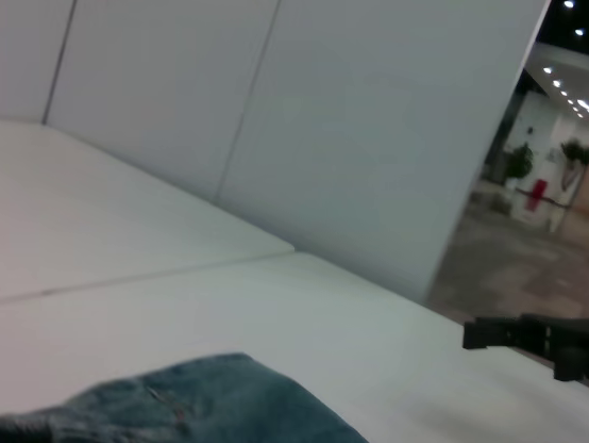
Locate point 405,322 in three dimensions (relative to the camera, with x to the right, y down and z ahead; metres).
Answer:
(0.134, 0.121, 0.779)

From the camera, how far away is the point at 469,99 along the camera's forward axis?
0.904 metres

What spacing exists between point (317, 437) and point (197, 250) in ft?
1.334

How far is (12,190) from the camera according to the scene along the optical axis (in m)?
0.775

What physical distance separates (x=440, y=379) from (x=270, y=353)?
18.2 centimetres

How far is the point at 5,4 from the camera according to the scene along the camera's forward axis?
0.998 m

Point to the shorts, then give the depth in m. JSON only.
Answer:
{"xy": [184, 424], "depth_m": 0.407}

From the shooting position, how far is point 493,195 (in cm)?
462.9

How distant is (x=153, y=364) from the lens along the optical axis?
49.0 cm

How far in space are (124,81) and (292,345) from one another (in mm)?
672

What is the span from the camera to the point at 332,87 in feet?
3.185

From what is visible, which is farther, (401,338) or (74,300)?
(401,338)

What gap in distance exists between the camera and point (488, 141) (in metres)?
0.899

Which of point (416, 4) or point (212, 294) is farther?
point (416, 4)

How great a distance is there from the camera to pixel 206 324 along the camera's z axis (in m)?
0.587

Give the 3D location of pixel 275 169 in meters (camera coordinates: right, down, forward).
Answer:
(-0.029, -0.082, 1.021)

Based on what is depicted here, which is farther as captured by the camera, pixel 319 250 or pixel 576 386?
pixel 319 250

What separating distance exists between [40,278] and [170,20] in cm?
61.8
